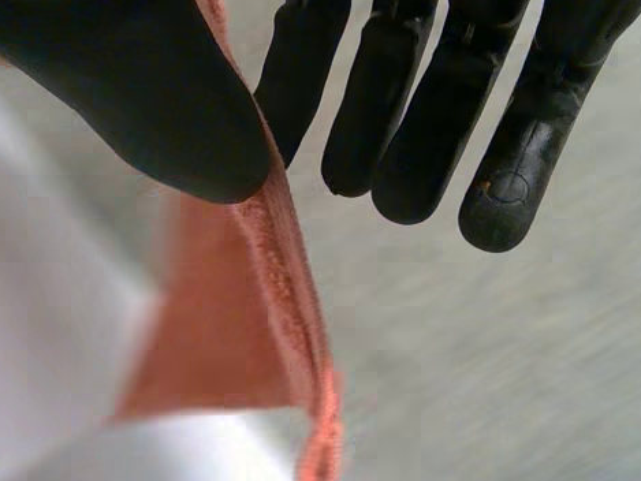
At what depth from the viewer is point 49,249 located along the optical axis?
618 mm

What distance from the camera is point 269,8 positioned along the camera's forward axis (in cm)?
63.3

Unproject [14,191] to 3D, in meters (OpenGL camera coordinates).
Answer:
(-0.366, 0.058, -0.644)

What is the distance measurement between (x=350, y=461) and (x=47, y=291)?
382 mm

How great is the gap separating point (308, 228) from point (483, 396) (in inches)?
10.77

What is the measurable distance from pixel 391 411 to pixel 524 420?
5.76 inches

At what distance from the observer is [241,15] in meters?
0.639

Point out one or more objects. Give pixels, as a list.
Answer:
- towel (245,324)

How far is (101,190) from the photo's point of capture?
26.49 inches

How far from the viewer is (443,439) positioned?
0.607 meters

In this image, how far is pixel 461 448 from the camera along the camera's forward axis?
1.982ft

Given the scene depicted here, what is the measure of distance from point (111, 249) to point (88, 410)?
0.246 metres

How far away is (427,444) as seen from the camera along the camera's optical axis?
610 millimetres

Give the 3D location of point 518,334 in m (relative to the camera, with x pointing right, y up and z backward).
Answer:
(0.219, -0.103, -0.591)

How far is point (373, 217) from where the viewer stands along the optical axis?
616mm
